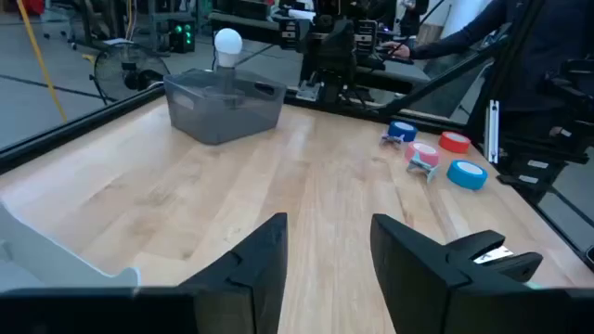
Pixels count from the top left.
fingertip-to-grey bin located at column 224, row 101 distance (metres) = 0.40
